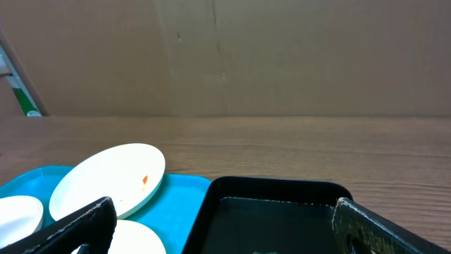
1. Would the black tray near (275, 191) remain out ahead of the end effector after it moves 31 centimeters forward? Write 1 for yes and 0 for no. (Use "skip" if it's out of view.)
0
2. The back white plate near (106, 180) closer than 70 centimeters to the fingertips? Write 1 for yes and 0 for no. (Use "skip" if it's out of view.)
1
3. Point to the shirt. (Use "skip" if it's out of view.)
skip
